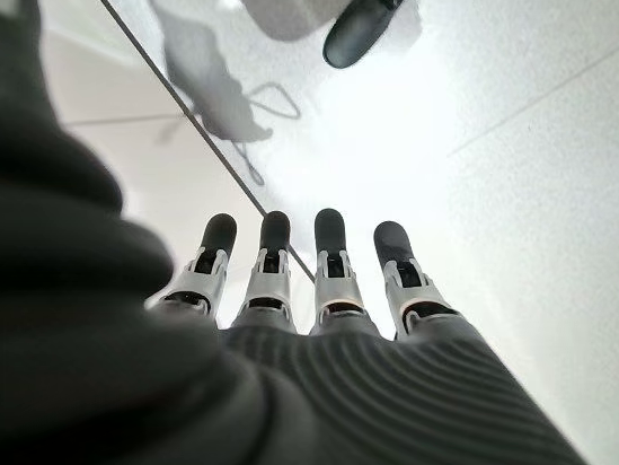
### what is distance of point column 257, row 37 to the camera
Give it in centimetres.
49

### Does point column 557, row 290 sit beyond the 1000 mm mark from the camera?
No.

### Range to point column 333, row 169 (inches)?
22

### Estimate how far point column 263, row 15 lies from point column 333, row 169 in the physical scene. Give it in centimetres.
25

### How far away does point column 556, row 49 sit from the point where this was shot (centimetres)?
48

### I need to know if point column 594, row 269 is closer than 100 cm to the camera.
Yes.

